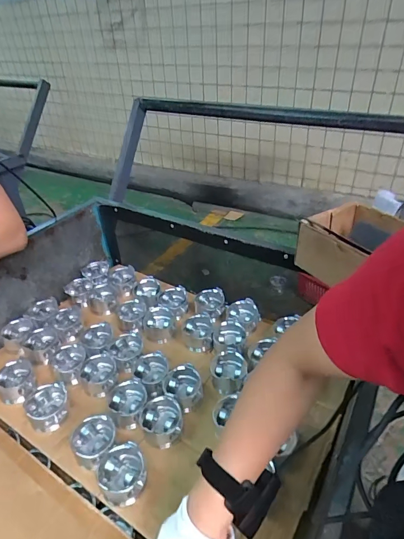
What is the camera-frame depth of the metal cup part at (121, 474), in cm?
56.0
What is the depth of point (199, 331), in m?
0.79
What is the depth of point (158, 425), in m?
0.61
